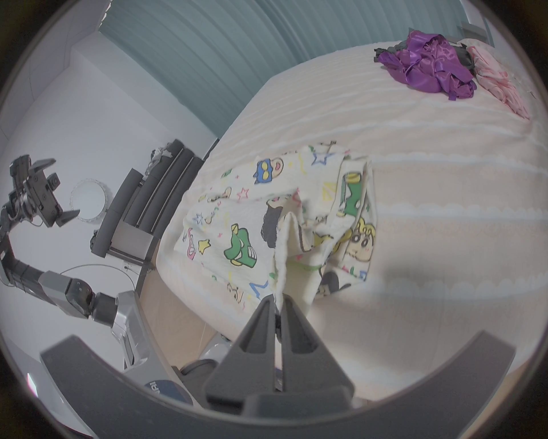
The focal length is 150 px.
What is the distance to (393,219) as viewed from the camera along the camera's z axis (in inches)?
4.69

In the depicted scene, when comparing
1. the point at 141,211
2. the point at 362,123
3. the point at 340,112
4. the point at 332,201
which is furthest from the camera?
the point at 141,211

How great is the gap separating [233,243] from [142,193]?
183.0 centimetres

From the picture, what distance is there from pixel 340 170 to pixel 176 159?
2035mm

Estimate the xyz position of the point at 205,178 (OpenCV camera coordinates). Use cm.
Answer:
(-21.6, -13.3, 43.5)

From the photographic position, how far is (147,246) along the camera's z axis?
5.263ft

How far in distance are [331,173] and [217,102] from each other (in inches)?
82.69

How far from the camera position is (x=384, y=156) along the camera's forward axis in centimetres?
15.2

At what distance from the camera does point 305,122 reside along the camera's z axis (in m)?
0.280

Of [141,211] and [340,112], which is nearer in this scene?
[340,112]

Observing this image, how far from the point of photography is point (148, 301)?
1.262 meters

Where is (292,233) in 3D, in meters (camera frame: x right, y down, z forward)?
(0.013, 0.009, 0.099)

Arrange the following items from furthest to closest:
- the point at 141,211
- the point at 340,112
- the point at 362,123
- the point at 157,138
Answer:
the point at 157,138
the point at 141,211
the point at 340,112
the point at 362,123

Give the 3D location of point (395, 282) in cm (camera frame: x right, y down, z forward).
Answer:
(10.1, 5.2, 9.6)

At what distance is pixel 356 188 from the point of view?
4.96 inches

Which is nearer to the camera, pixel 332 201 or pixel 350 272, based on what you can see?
pixel 350 272

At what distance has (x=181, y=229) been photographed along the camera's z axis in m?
0.359

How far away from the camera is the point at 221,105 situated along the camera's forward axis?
150.8cm

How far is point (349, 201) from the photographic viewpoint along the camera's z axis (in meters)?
0.130

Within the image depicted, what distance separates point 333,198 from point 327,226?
3.1cm

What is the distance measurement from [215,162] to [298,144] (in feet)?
1.055

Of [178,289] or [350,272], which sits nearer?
[350,272]

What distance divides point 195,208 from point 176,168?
1787 millimetres
